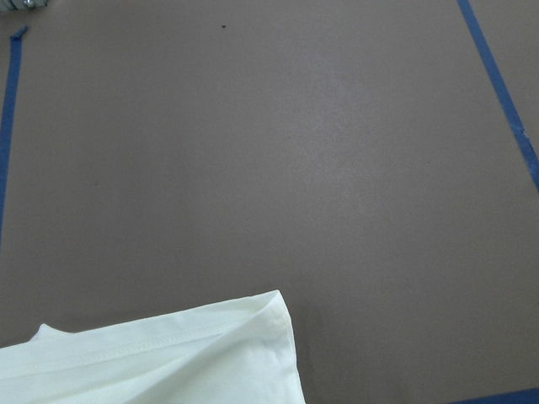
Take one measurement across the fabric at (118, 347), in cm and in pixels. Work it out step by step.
Actual size ≈ 18.6 cm
Opposite edges: (7, 347), (294, 347)
Size in the image = 294 − 7 = 287 px
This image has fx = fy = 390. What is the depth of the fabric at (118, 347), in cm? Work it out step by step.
Depth = focal length × actual size / size in the image = 390 × 18.6 / 287 = 25.3 cm
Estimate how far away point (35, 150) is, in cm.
30.9
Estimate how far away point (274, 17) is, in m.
0.35
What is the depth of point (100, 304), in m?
0.26
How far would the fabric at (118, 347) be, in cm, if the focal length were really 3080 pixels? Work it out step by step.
Depth = focal length × actual size / size in the image = 3080 × 18.6 / 287 = 199.6 cm
